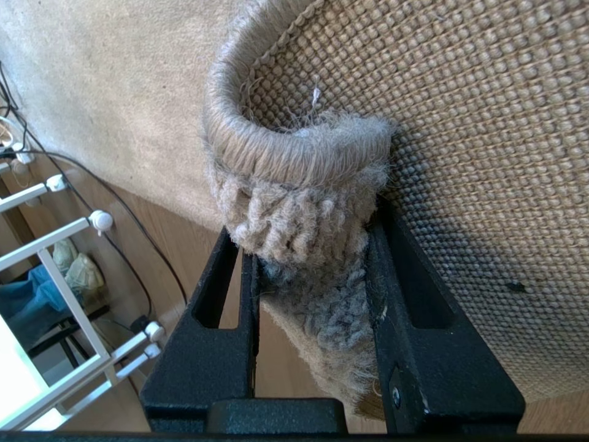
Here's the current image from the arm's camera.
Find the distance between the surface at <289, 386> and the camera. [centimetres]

Around 72.3 centimetres.

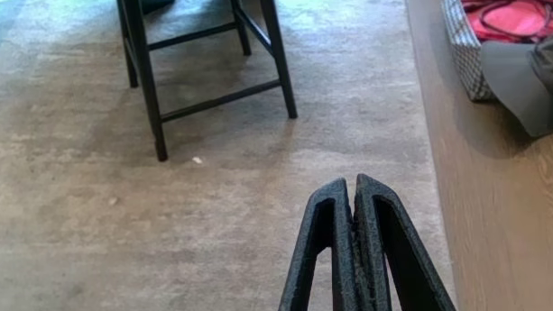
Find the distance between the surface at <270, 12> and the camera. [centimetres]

Around 152.6 centimetres.

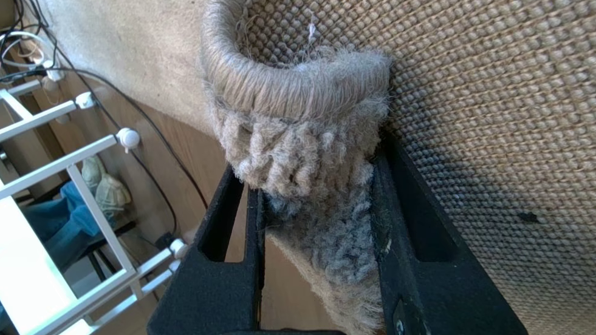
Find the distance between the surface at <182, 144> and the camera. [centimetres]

Around 73.6 centimetres.

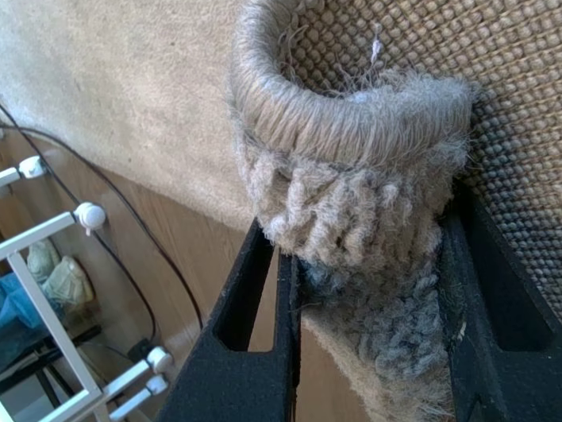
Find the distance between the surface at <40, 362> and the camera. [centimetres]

Around 162.0 centimetres.

